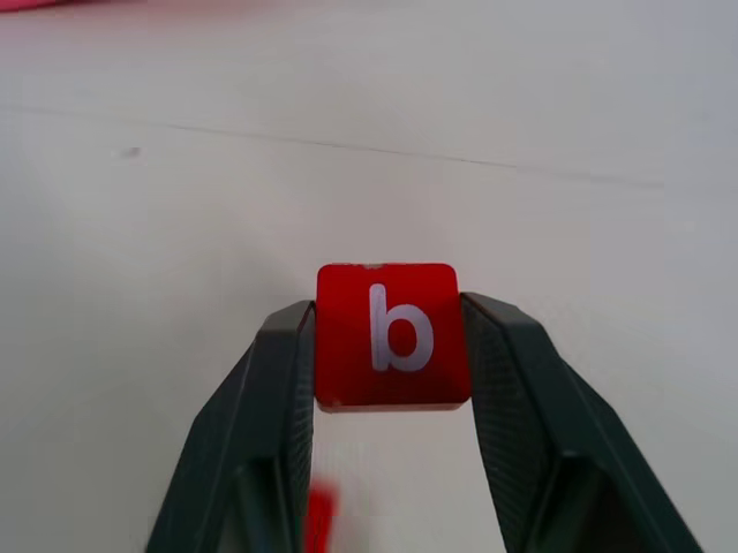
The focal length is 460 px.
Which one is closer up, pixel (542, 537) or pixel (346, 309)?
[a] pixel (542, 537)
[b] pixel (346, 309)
[a] pixel (542, 537)
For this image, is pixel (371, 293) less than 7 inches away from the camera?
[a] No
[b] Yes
[b] Yes
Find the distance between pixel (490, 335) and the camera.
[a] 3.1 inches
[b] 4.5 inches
[a] 3.1 inches
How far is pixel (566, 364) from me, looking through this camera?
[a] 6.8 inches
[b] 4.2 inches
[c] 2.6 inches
[c] 2.6 inches
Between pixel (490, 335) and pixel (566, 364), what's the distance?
0.6 inches.
